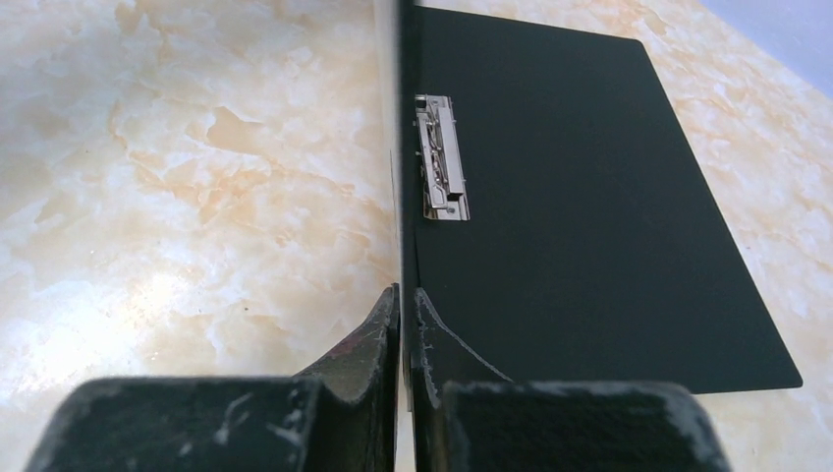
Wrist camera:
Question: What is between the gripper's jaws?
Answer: The raised cover of the folder is between the gripper's jaws.

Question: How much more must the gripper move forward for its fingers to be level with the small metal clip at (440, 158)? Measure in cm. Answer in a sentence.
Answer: Along the tool axis, the small metal clip at (440, 158) sits beyond the tool tip by 14.2 cm.

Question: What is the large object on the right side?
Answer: It is a black file folder standing partly open.

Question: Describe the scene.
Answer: A gripper's two dark jaws are at the bottom of the view, closed around the raised cover of a black folder. The rest of the folder lies flat, showing a silver metal clip, on a glossy cream and tan marble-patterned surface.

